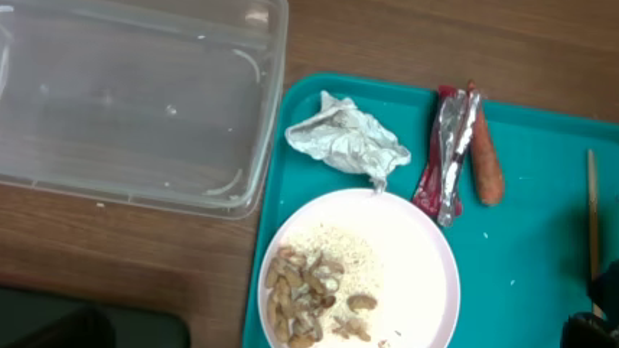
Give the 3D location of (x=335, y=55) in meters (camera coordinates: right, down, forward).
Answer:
(0.028, -0.124, 0.489)

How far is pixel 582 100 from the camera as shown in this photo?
50.6cm

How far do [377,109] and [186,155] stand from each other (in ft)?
0.636

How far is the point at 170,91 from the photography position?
0.462 meters

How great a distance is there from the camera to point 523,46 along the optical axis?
0.511m

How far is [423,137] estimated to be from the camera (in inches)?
18.75

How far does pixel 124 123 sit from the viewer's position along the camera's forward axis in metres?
0.454

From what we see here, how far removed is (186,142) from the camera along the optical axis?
0.455 m

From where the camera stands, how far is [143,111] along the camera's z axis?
457 mm

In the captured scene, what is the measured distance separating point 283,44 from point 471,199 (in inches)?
9.63

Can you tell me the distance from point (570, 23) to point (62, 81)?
21.60 inches

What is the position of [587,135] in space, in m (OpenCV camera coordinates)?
(0.305, -0.043, 0.493)

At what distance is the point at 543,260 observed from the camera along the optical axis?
0.465 meters

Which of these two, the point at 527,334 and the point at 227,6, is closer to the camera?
the point at 227,6

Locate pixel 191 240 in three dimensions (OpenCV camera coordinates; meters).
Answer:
(-0.109, 0.061, 0.443)

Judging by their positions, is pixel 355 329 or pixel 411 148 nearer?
pixel 355 329

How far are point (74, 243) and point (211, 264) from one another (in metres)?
0.122

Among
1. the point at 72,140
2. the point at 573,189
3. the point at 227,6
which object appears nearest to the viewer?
the point at 227,6

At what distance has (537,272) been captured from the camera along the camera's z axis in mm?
462

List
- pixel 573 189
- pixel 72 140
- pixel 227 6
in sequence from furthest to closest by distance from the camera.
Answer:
pixel 573 189, pixel 72 140, pixel 227 6

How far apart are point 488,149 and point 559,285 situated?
0.157m

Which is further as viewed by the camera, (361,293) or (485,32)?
(485,32)

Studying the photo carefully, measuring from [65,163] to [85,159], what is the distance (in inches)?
0.70
